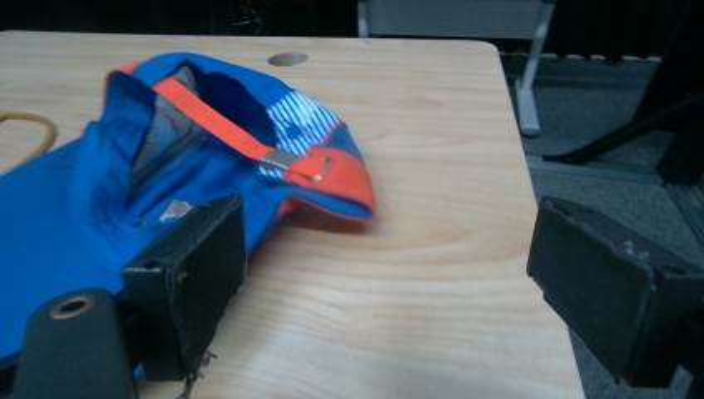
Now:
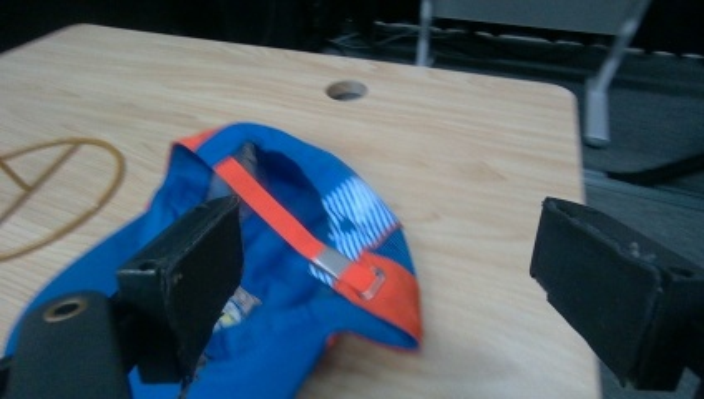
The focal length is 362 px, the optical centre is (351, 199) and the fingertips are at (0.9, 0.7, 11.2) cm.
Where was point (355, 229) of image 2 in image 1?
[301, 132]
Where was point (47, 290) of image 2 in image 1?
out of view
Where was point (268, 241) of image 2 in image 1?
[218, 164]
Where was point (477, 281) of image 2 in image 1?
[425, 176]
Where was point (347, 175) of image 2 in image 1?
[290, 89]
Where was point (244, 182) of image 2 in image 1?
[186, 98]
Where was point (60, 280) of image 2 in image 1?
out of view
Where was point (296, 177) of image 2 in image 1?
[239, 95]
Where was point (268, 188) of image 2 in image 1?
[211, 104]
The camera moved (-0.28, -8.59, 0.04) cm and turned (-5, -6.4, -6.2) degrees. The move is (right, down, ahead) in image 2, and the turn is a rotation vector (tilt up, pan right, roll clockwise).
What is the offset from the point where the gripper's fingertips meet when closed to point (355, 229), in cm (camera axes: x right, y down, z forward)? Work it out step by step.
Match in image 1: (301, 132)
Lens distortion: small
Without the rotation = (301, 132) rotated by (5, 6.4, 6.2) degrees = (350, 96)
Shift in y = 96 - 229 = -133 px
Pixels from centre = 96 - 199 = -103 px
Depth = (focal length * move down - pixels from centre * move ahead) / shift = (362 * (-8.59) - (-103) * 0.04) / (-133) = (-3109.58 - (-4.12)) / (-133) = -3105.46 / (-133) = 23.3 cm
Right of the camera = (x - centre x) * depth / focal length = (355 - 351) * 23.3 / 362 = 0.3 cm
Down from the camera = (y - centre y) * depth / focal length = (229 - 199) * 23.3 / 362 = 1.9 cm
From the fingertips = (right, down, depth) - fingertips = (0.3, 1.9, 23.3) - (0.9, 0.7, 11.2) = (-0.6, 1.2, 12.1) cm
Would the fingertips close on that exact spot? no
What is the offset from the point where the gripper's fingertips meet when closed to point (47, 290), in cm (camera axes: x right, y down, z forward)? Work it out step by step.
Match in image 1: out of view, so can't triangulate
Estimated depth ≈ 23.8 cm
Right of the camera ≈ -20.2 cm
Down from the camera ≈ 6.0 cm
From the fingertips = (right, down, depth) - fingertips = (-20.2, 6.0, 23.8) - (0.9, 0.7, 11.2) = (-21.1, 5.3, 12.6) cm
Would the fingertips close on that exact spot? no
